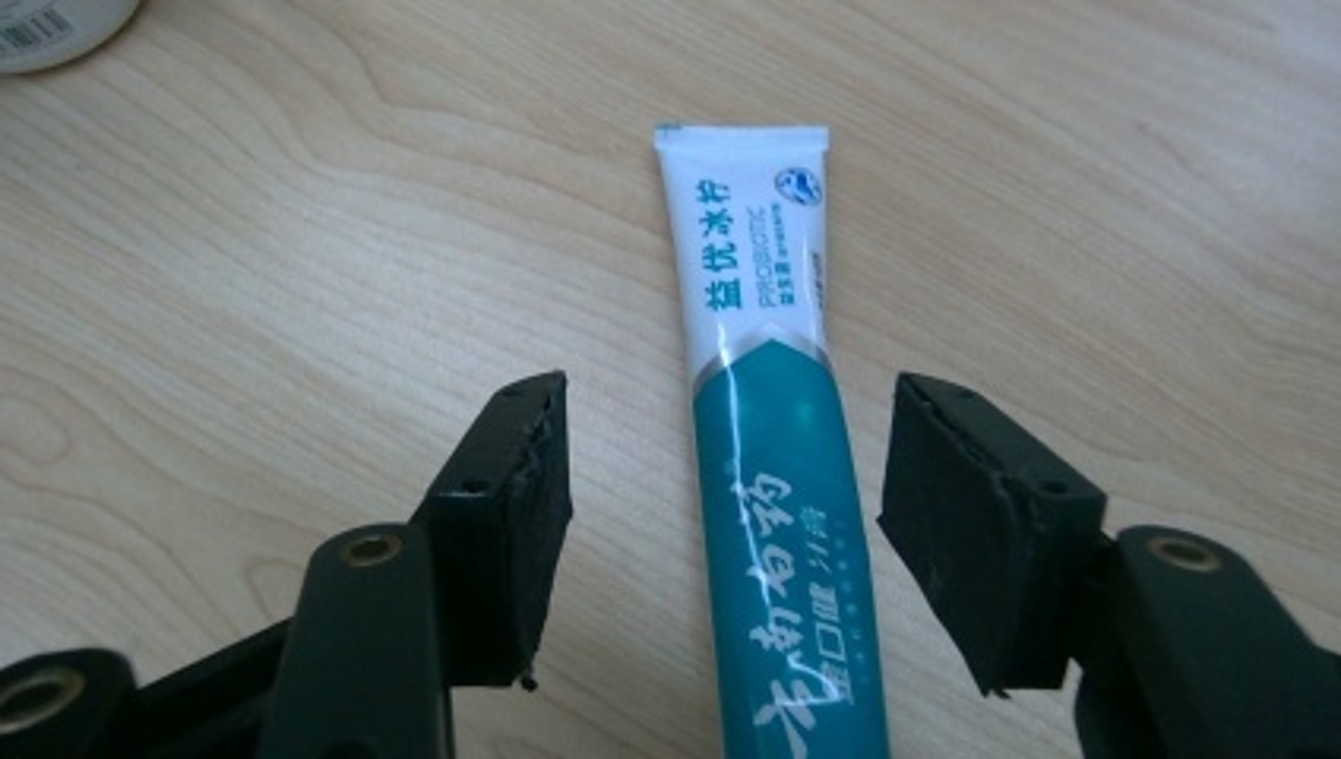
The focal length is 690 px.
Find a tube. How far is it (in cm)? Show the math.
Location: (754, 317)
Edges: (696, 449), (847, 434)
Span in pixels = √((847 − 696)² + (449 − 434)²) = 152 px
True span ≈ 3.3 cm
Distance = focal length × true span ÷ span in pixels = 690 × 3.3 ÷ 152 = 15.0 cm
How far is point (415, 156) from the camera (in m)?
0.188
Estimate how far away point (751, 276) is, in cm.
16.0
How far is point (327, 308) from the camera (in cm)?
17.3
